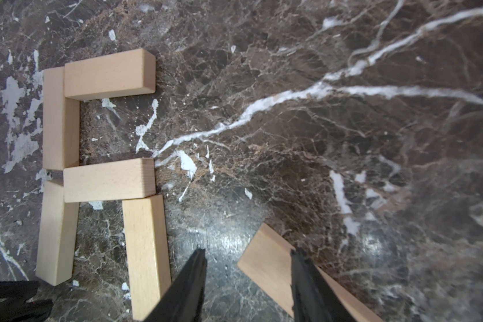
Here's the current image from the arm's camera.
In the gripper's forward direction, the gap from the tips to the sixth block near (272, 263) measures 17 mm.
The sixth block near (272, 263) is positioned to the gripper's right.
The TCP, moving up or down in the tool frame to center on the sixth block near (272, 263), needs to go 27 mm down.
